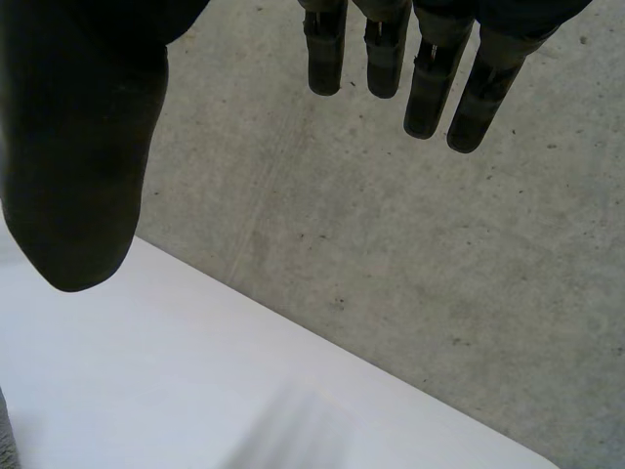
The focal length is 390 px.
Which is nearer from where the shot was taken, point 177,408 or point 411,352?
point 177,408

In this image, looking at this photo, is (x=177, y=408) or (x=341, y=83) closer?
(x=177, y=408)

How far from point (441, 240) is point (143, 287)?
1.611ft

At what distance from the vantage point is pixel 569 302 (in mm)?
586

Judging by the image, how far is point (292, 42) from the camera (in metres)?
0.664

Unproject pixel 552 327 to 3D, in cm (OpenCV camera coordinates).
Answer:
(38.0, 15.1, 59.6)

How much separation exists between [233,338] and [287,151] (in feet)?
1.080

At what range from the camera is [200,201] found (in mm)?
743

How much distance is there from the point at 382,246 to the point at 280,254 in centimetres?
18.5

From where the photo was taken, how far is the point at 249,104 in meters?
0.697

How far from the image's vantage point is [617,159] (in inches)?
21.68

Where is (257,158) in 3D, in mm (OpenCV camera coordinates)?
(-94, -132, 703)

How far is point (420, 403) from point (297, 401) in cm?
22.8

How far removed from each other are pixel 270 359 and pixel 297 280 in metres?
0.165

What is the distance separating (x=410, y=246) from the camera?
643 mm

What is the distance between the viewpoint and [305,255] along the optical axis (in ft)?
2.281

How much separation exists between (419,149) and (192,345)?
459mm

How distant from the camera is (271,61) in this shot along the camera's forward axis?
2.220ft

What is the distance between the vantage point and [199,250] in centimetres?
75.3

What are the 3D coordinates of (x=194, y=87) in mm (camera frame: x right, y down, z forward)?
(-215, -271, 723)
